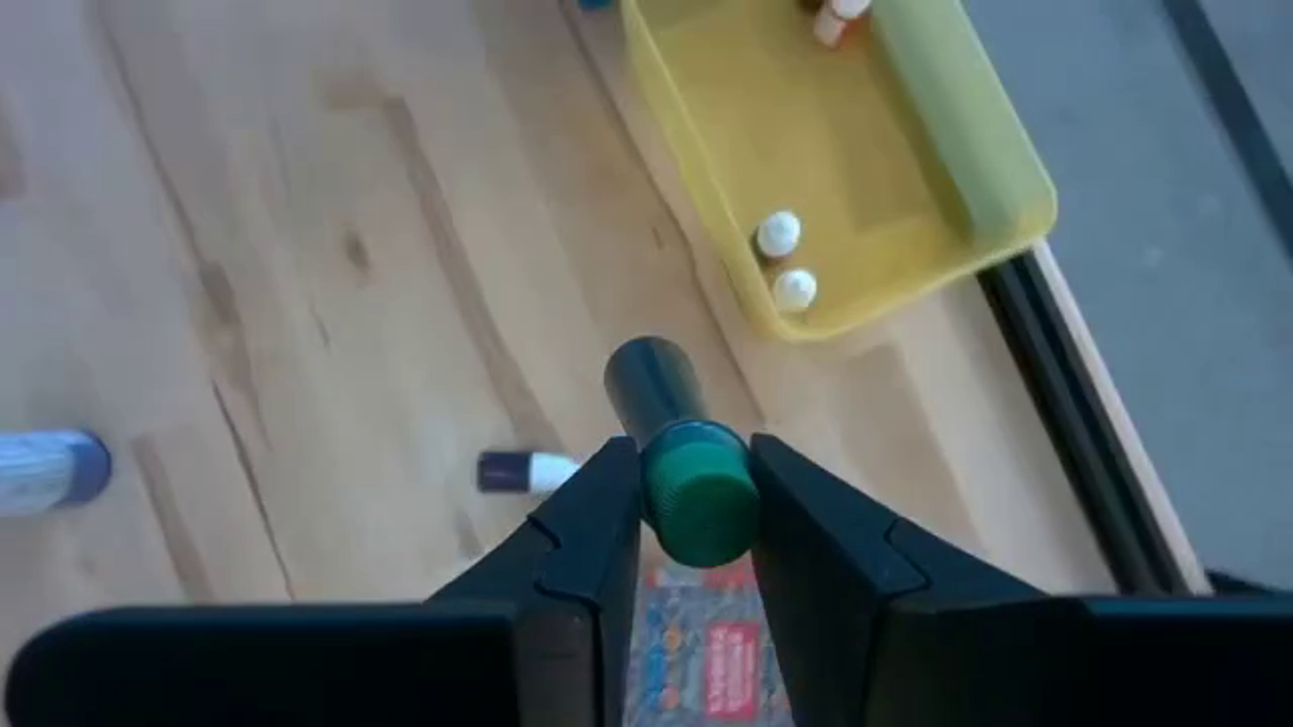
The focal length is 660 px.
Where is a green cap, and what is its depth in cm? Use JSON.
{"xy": [702, 495], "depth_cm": 9.2}
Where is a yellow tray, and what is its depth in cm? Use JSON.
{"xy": [859, 134], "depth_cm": 32.5}
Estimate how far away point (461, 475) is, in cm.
30.6
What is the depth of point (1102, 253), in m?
1.181
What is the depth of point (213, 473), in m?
0.300
